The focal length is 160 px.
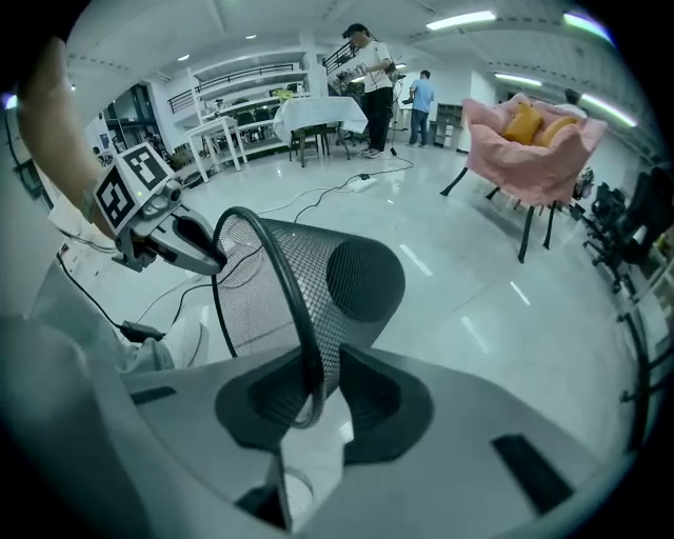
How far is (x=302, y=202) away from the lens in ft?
2.71

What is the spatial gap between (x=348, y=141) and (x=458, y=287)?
3.39 m

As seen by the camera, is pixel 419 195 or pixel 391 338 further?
pixel 419 195

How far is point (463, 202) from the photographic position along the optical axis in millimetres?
770

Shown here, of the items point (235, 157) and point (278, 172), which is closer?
point (278, 172)

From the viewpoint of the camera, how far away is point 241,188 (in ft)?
3.85

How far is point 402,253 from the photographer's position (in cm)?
51.2

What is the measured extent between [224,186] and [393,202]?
62.73 inches

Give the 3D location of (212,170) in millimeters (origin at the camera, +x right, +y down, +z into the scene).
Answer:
(-2094, -1798, 2219)

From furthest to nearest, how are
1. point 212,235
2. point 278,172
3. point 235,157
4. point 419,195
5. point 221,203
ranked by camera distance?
1. point 235,157
2. point 278,172
3. point 221,203
4. point 419,195
5. point 212,235

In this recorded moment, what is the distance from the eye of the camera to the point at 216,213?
35.36 inches

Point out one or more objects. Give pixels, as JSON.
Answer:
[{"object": "wastebasket", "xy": [337, 279]}]

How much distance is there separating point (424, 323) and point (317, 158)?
79.61 inches

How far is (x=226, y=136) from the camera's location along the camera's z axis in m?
1.49

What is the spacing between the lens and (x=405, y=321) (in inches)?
13.99

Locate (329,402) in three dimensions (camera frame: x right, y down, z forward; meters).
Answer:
(0.002, 0.257, 0.255)

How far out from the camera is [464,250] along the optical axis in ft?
1.64

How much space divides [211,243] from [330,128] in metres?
1.83
